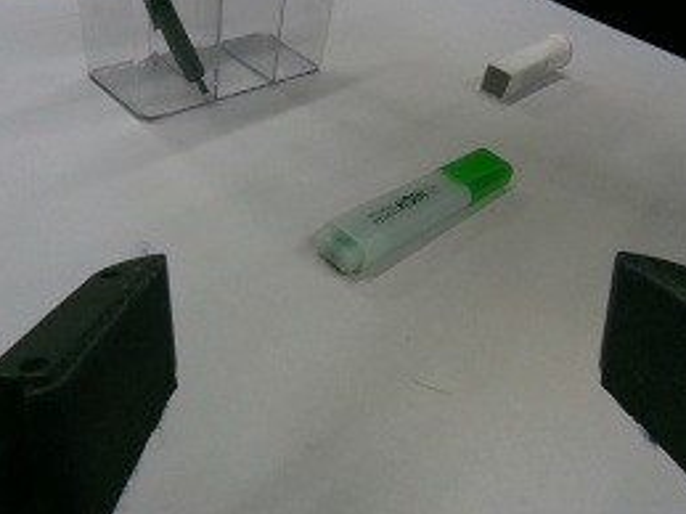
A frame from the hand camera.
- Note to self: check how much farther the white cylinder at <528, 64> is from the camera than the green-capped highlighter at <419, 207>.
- 12.2 cm
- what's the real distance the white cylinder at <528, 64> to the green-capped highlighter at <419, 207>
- 18.4 cm
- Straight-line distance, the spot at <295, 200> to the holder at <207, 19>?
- 9.8 cm
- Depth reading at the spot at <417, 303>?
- 22.8 cm
